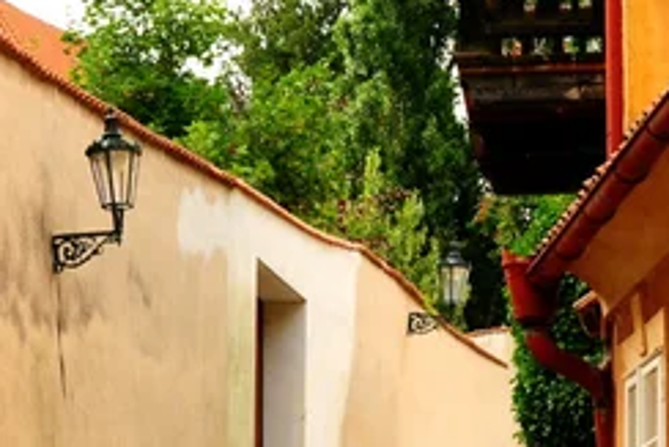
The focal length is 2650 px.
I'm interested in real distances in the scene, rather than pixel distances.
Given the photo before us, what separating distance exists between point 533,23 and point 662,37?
35.2 inches

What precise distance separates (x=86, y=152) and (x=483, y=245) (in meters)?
25.8

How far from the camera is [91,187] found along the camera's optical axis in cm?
2266

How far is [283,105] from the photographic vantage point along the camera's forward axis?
45.7m

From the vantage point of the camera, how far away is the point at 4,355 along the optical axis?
19.9 m

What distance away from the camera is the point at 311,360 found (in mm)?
29576

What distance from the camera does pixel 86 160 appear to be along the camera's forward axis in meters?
22.5

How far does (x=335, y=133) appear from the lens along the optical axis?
46092mm

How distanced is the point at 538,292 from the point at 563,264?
0.93 meters

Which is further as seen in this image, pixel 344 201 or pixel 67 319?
pixel 344 201

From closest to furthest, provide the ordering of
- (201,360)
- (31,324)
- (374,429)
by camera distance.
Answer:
(31,324), (201,360), (374,429)

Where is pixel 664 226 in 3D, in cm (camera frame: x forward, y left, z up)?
(1210, -150, -1)

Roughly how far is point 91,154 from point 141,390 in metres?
4.27

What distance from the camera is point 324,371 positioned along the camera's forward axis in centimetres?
3016

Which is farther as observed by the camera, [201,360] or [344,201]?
[344,201]

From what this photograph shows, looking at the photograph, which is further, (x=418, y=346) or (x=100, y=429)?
(x=418, y=346)

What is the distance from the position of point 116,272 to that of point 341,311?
805 centimetres

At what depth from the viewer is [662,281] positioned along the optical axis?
12.8m

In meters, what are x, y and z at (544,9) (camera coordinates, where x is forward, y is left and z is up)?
(15.57, -1.23, 1.26)

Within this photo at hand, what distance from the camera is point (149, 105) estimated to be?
1714 inches

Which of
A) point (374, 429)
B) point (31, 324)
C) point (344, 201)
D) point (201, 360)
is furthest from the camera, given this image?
point (344, 201)

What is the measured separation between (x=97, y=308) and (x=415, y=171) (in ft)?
76.8

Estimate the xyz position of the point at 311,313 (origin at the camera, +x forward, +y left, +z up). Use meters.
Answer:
(29.72, 0.26, -1.01)
